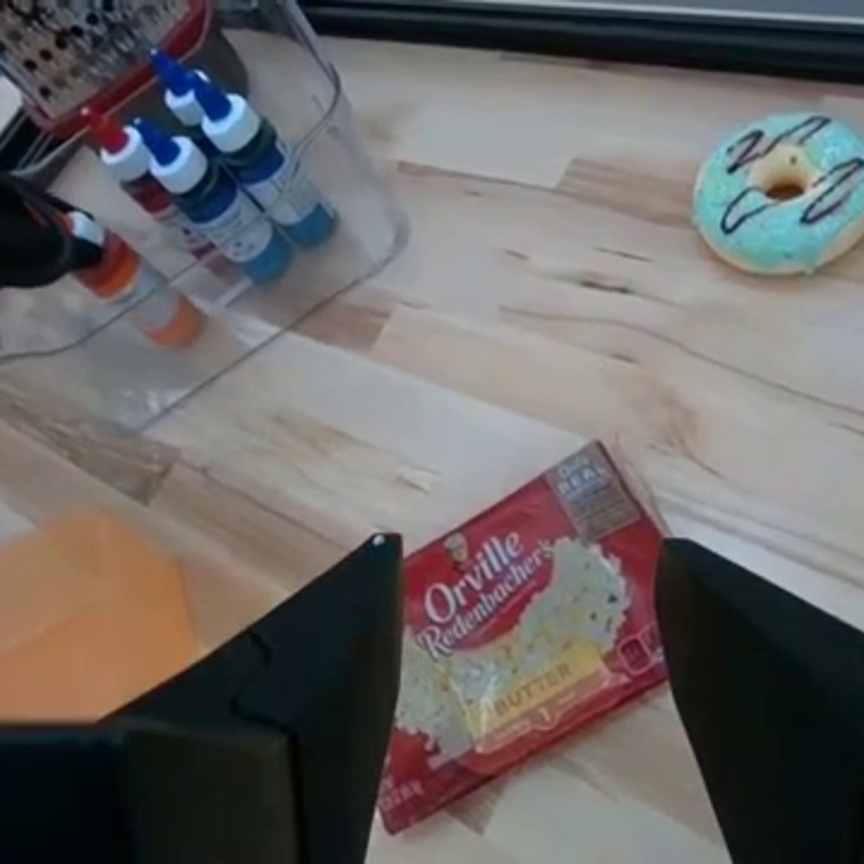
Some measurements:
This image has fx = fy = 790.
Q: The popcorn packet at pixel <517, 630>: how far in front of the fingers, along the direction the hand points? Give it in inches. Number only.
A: 7.5
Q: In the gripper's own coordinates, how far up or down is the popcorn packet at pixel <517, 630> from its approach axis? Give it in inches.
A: down: 5.6
